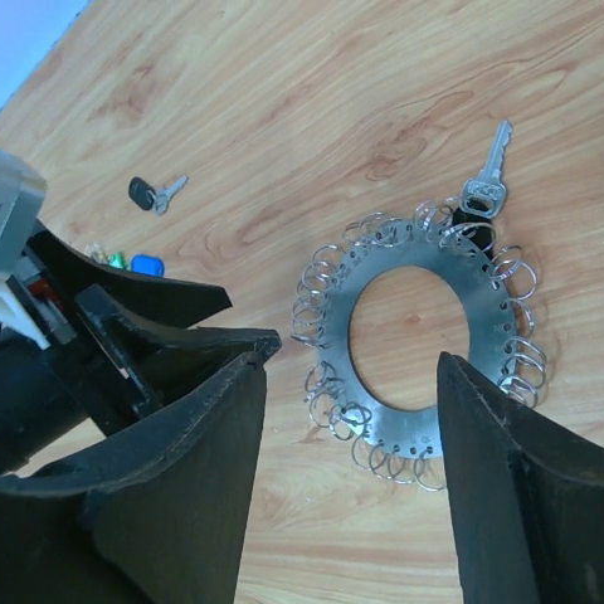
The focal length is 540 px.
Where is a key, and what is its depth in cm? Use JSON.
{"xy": [483, 194], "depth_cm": 29.3}
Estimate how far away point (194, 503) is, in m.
0.09
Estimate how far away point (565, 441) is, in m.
0.08
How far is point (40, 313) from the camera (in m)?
0.21
